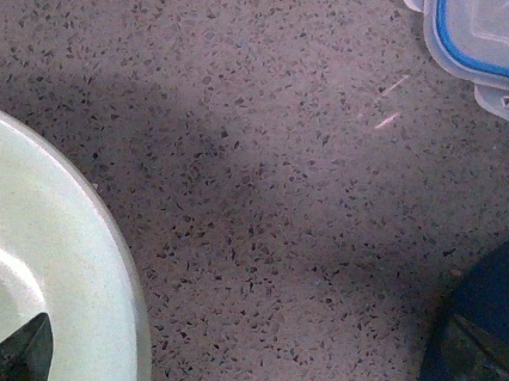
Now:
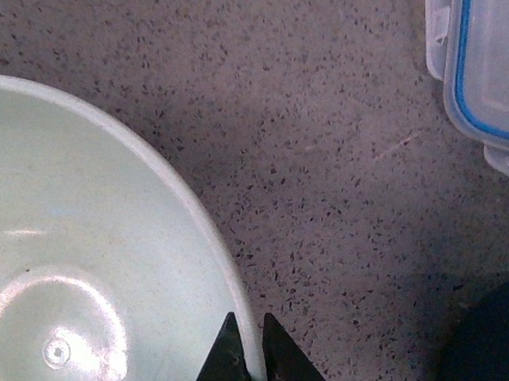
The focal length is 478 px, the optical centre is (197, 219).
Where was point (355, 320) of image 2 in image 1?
[328, 298]
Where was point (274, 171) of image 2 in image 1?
[225, 134]
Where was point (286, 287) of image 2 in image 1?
[245, 266]
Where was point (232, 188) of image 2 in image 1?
[177, 157]
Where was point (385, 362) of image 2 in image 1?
[365, 343]
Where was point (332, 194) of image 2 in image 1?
[296, 155]
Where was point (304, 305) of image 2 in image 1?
[267, 285]
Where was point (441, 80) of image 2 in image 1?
[421, 12]
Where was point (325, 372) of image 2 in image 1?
[295, 359]
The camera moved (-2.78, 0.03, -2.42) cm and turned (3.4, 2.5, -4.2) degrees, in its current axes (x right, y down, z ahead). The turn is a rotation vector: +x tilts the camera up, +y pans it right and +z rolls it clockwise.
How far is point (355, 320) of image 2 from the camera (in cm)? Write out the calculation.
Match in image 1: (328, 298)
Lens distortion: small
Without the rotation = (328, 298) rotated by (-3.4, -2.5, 4.2) degrees = (300, 335)
Parallax in x = 300 - 355 = -55 px
Pixels from centre = 300 - 197 = 103 px
Depth = (focal length · move right - pixels from centre · move ahead) / parallax = (478 · (-2.78) - 103 · (-2.42)) / (-55) = (-1328.84 - (-249.26)) / (-55) = -1079.58 / (-55) = 19.6 cm
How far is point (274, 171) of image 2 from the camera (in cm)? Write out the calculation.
Match in image 1: (225, 134)
Lens distortion: small
Without the rotation = (225, 134) rotated by (-3.4, -2.5, 4.2) degrees = (209, 165)
Parallax in x = 209 - 274 = -65 px
Pixels from centre = 209 - 197 = 12 px
Depth = (focal length · move right - pixels from centre · move ahead) / parallax = (478 · (-2.78) - 12 · (-2.42)) / (-65) = (-1328.84 - (-29.04)) / (-65) = -1299.8 / (-65) = 20.0 cm
